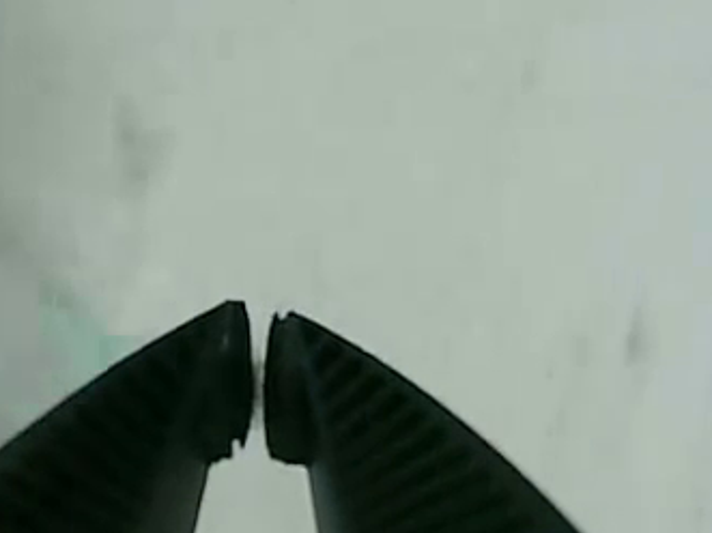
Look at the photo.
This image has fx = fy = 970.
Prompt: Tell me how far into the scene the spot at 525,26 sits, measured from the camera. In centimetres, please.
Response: The depth is 22 cm.

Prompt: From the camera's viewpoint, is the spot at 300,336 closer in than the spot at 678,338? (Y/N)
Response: Y

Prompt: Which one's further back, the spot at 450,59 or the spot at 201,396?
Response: The spot at 450,59 is deeper.

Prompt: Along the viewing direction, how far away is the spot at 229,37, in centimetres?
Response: Roughly 21 cm from the viewpoint.

